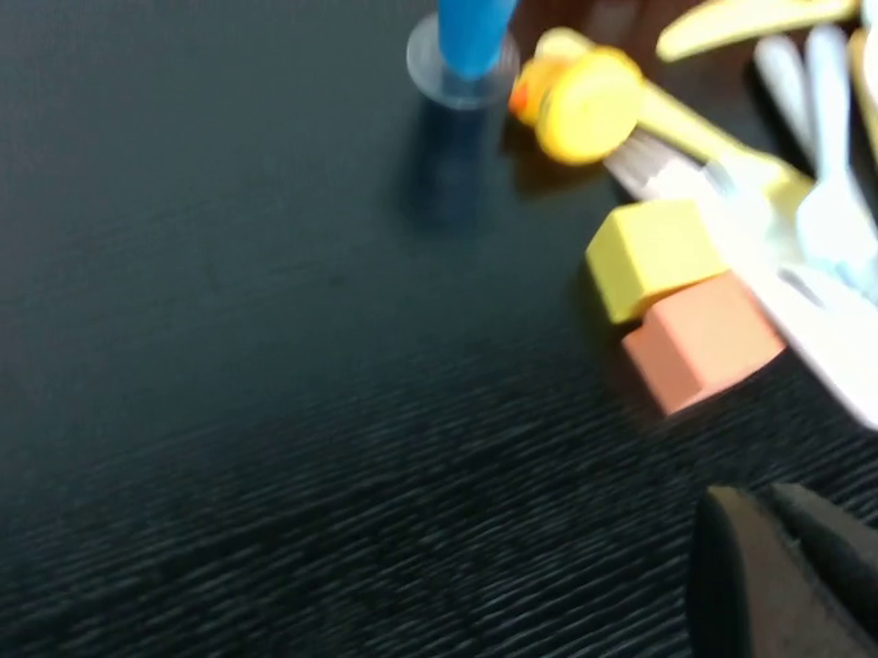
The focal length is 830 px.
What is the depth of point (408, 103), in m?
0.367
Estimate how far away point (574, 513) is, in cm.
30.9
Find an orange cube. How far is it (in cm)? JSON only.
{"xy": [705, 336], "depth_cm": 29.7}
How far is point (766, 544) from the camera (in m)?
0.095
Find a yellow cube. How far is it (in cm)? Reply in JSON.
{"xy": [650, 250], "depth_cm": 30.7}
